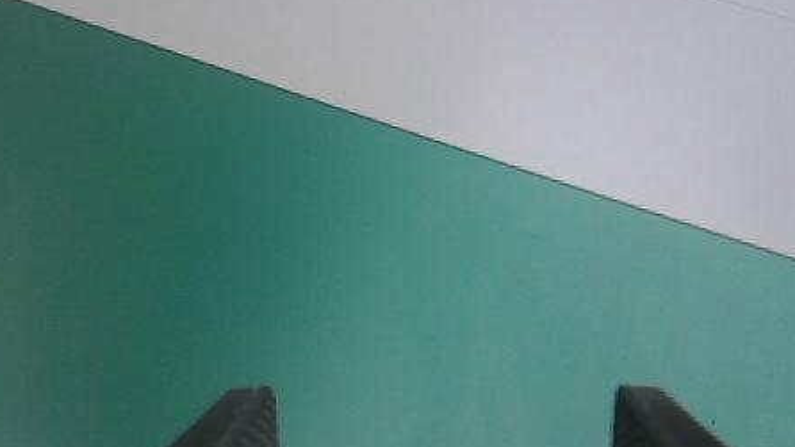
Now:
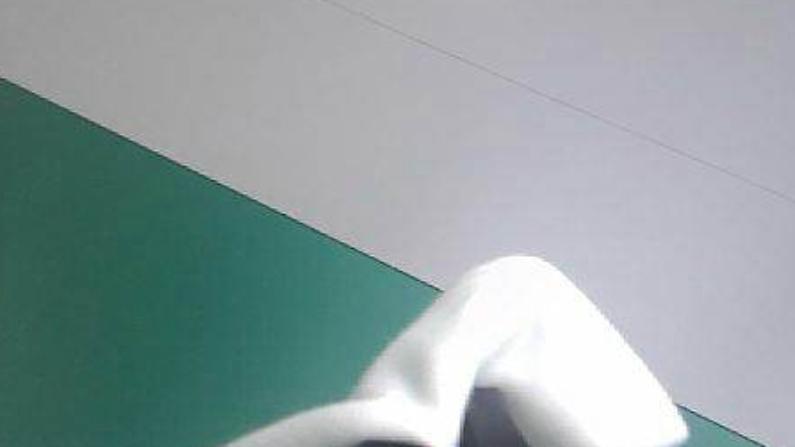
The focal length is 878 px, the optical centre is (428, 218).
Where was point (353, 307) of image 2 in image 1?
[361, 175]
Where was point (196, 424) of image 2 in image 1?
[205, 315]
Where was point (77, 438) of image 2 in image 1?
[78, 343]
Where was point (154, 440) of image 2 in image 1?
[161, 336]
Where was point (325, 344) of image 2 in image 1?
[334, 218]
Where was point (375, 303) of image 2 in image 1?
[383, 169]
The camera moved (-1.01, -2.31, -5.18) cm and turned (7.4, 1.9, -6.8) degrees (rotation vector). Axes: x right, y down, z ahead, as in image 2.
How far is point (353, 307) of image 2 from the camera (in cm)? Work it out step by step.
Same point in image 1: (361, 175)
Lens distortion: small
Without the rotation = (361, 175) rotated by (-7.4, -1.9, 6.8) degrees = (330, 279)
Disparity in y = 279 − 307 = -28 px
Pixels from centre = 279 − 218 = 61 px
Depth = (focal length × move down − pixels from centre × move ahead) ÷ disparity = (878 × (-2.31) − 61 × (-5.18)) ÷ (-28) = (-2028.18 − (-315.98)) ÷ (-28) = -1712.2 ÷ (-28) = 61.1 cm
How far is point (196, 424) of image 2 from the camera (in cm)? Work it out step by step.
Same point in image 1: (205, 315)
Lens distortion: small
Without the rotation = (205, 315) rotated by (-7.4, -1.9, 6.8) degrees = (152, 403)
Disparity in x = 152 − 196 = -44 px
Pixels from centre = 152 − 428 = -276 px
Depth = (focal length × move right − pixels from centre × move ahead) ÷ disparity = (878 × (-1.01) − (-276) × (-5.18)) ÷ (-44) = (-886.78 − 1429.68) ÷ (-44) = -2316.46 ÷ (-44) = 52.6 cm
